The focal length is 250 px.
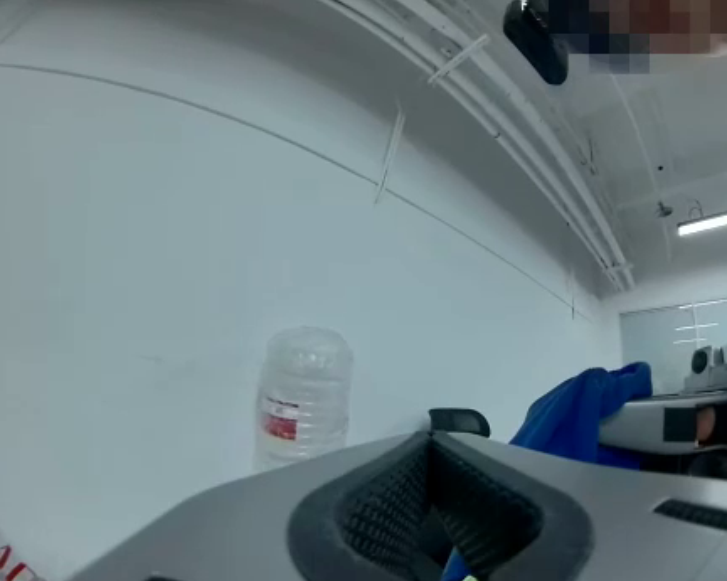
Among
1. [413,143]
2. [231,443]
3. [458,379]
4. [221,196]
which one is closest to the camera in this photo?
[231,443]

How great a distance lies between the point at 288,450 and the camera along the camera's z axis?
587 mm

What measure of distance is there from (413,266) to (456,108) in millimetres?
1526

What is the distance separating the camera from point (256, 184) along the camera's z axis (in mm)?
937

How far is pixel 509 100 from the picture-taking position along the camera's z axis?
1057 mm

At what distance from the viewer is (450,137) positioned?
157.0 centimetres

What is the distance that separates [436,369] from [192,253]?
108.4 cm

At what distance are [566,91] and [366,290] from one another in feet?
8.279

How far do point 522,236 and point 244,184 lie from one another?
193.4 centimetres

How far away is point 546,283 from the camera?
187.0cm

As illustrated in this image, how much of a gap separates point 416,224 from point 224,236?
2.805 feet

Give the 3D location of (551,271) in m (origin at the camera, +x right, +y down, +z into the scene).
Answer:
(1.749, -0.207, 1.974)

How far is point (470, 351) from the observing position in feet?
4.137

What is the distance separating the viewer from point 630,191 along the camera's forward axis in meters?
1.980

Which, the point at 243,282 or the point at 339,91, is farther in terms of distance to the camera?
the point at 339,91

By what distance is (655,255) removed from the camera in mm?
2092

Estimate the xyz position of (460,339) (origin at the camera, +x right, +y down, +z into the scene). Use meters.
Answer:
(0.500, 0.256, 1.241)

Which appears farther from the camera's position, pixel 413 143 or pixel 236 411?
pixel 413 143

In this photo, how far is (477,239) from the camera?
1.477 metres

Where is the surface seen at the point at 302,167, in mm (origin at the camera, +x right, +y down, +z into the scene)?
(-268, -507, 1033)

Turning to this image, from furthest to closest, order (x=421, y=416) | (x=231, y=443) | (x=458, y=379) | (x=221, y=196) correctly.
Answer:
(x=458, y=379) → (x=421, y=416) → (x=221, y=196) → (x=231, y=443)

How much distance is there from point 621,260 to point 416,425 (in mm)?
2967

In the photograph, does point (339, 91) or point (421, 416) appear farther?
point (339, 91)
